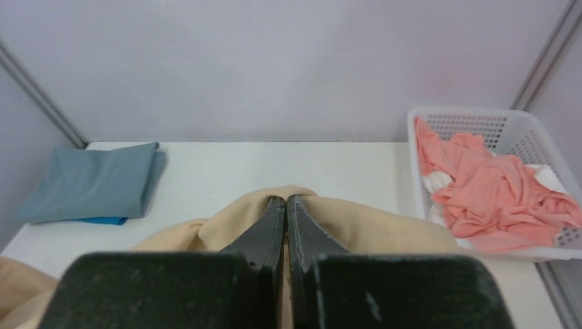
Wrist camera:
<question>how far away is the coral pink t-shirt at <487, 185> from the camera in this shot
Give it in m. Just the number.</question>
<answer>0.535</answer>
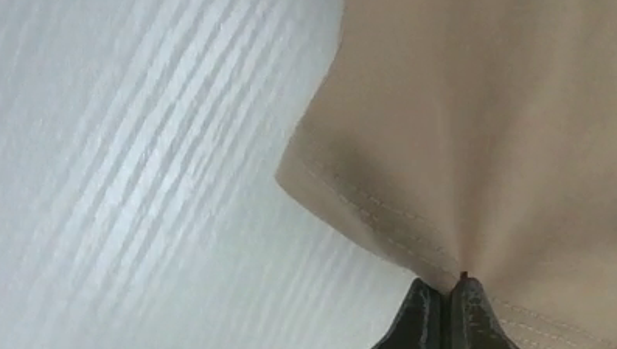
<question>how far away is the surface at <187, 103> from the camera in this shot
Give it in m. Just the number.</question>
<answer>0.175</answer>
